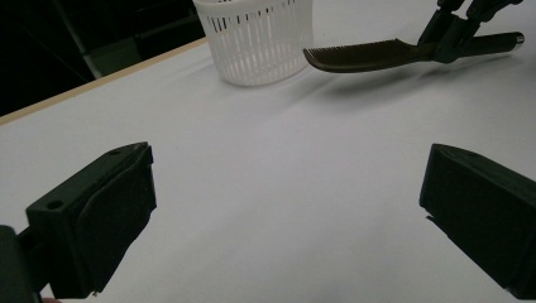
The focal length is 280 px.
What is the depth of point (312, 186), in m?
0.196
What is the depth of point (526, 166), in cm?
18.4
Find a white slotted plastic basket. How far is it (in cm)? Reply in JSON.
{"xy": [257, 29], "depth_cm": 27.9}
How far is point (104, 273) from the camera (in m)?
0.067
